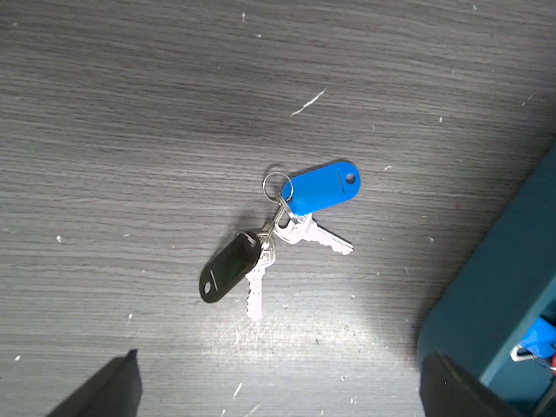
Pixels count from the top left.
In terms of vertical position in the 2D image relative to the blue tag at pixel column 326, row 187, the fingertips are further down.
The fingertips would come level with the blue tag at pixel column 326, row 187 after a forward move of 105mm.
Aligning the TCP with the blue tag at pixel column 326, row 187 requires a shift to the right.
